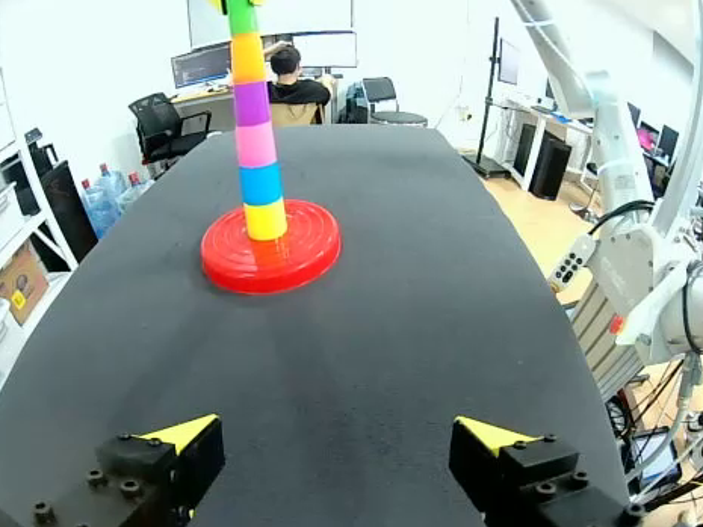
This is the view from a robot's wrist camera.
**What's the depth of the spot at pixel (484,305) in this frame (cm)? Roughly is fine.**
Close to 32 cm.

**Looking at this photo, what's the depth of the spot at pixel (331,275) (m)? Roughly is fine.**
It's roughly 0.35 m from the lens.

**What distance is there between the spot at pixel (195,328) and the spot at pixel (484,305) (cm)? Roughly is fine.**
Roughly 30 cm in a straight line.

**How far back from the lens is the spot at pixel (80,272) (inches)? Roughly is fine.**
Depth: 14 in.

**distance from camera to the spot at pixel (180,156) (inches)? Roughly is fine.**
It's 84 in away.

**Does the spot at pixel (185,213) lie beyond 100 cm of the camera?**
No.

